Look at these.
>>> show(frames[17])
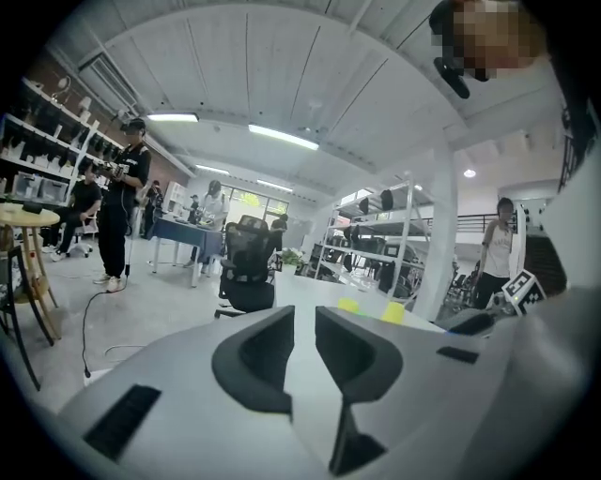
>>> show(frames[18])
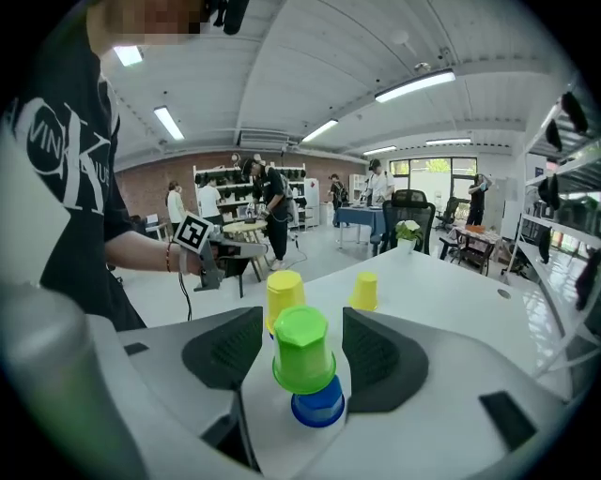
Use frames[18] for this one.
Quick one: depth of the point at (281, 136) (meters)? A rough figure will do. That's 3.3m.
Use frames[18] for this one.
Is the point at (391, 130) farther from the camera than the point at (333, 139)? Nope.
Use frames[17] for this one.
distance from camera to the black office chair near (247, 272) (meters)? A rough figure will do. About 1.3m from the camera.
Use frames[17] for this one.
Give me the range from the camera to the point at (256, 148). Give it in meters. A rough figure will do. The camera is 3.0m from the point at (256, 148).
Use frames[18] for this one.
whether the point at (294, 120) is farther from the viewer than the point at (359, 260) Yep.
